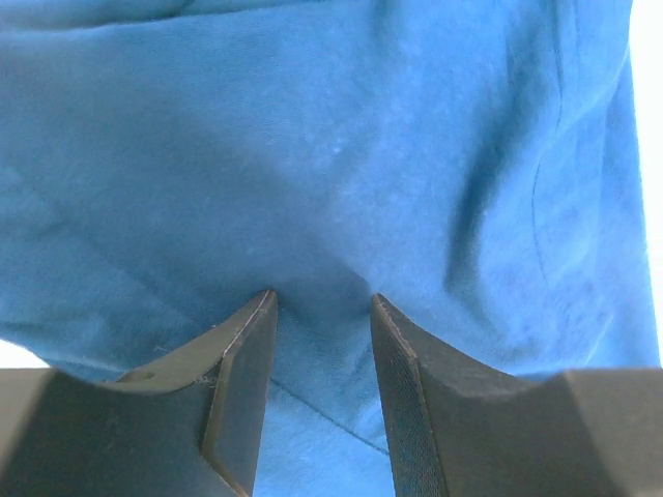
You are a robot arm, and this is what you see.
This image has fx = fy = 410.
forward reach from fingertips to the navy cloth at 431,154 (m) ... 0.04
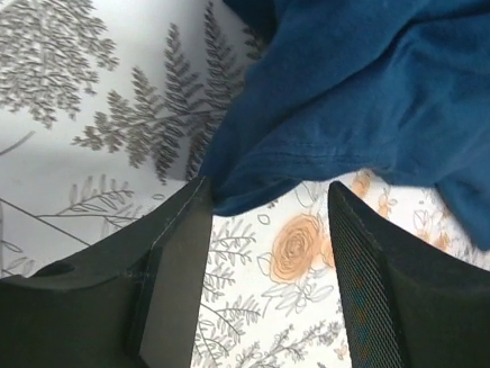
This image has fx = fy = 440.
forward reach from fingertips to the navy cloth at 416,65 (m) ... 0.04
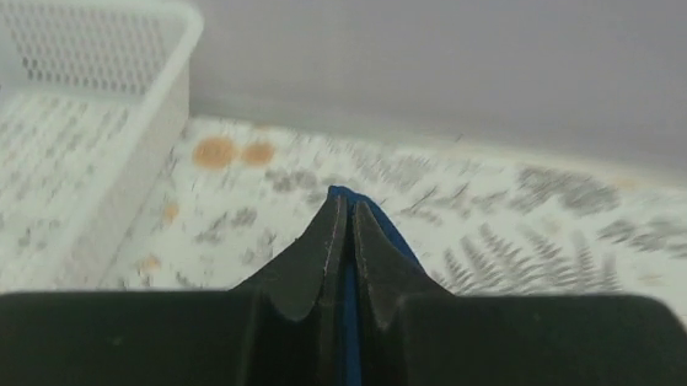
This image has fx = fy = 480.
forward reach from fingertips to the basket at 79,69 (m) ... 0.27
